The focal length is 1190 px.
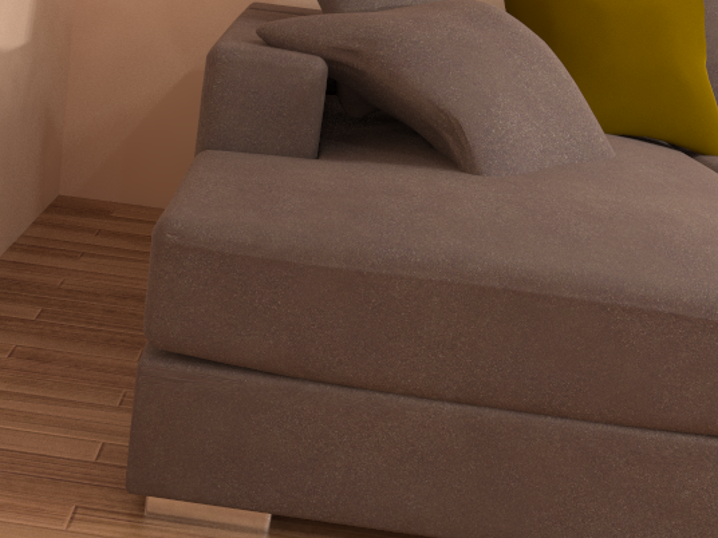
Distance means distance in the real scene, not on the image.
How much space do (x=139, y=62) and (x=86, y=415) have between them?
1.78 meters

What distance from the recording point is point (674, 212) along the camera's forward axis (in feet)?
7.62

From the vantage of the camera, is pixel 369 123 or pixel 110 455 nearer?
pixel 110 455

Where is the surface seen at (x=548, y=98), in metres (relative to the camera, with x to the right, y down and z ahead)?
(0.41, -0.37, 2.63)

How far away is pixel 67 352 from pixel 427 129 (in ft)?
3.20

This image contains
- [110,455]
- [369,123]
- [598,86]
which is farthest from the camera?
[598,86]

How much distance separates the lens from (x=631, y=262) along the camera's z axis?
202 centimetres

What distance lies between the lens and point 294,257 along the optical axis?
75.5 inches

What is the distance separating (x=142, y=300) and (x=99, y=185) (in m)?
1.00

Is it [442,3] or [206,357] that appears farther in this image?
[442,3]

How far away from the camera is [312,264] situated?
1.92 metres

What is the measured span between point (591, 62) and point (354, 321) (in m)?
1.52

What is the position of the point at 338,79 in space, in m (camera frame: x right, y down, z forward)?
(-0.05, -0.42, 2.64)

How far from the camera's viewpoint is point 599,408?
2.00 meters

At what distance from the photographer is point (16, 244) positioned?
11.2ft

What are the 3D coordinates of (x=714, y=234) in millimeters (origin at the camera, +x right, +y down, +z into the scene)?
(639, -64, 2221)

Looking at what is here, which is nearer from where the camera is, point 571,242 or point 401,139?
point 571,242

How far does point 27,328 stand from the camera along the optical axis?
111 inches

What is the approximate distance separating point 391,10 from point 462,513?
4.11 feet

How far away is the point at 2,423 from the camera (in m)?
2.33

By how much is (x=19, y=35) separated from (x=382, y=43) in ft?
3.94

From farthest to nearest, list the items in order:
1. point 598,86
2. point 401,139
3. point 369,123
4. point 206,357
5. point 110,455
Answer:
point 598,86 > point 369,123 > point 401,139 > point 110,455 > point 206,357

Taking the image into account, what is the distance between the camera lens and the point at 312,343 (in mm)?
1958
